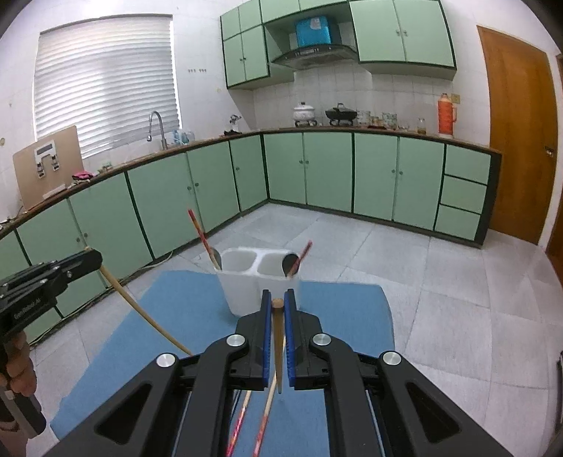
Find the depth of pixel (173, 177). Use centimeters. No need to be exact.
149 cm or so.
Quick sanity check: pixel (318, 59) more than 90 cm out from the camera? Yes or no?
yes
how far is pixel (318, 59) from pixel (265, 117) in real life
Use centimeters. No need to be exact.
They're about 112 cm apart.
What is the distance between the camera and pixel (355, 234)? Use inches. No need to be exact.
67 in.
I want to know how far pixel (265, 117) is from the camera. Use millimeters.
I'd say 2653 mm.
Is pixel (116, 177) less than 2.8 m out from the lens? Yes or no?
yes
